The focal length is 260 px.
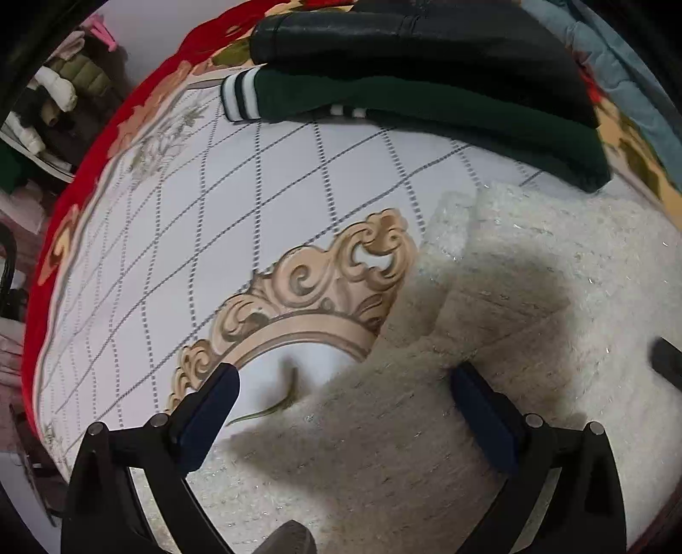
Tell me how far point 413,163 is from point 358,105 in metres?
0.067

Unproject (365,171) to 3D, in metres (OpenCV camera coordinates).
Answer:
(0.016, -0.080, 0.168)

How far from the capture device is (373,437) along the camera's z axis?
0.109 metres

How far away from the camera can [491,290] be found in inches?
4.71

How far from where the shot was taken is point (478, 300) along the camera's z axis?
12.0 centimetres

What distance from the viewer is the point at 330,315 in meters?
0.144

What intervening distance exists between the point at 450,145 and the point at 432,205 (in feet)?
0.203

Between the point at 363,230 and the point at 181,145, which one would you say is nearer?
the point at 363,230

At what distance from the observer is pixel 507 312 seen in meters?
0.114

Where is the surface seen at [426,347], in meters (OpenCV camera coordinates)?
(0.040, 0.029, 0.118)

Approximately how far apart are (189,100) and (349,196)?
335 millimetres

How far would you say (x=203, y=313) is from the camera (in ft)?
0.516

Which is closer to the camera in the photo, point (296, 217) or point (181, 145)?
point (296, 217)

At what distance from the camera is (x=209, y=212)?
0.594 feet

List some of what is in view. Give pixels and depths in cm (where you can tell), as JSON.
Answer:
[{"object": "red floral blanket", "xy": [127, 119]}, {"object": "patterned bedsheet", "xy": [264, 204], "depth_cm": 17.3}, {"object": "white fuzzy garment", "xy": [511, 298], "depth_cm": 11.5}, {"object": "striped cuff", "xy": [249, 95], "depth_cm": 17.7}, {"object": "black jacket", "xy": [405, 38]}]

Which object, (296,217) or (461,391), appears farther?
(296,217)

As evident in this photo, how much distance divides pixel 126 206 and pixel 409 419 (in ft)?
1.105

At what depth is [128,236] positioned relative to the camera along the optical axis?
0.198 meters
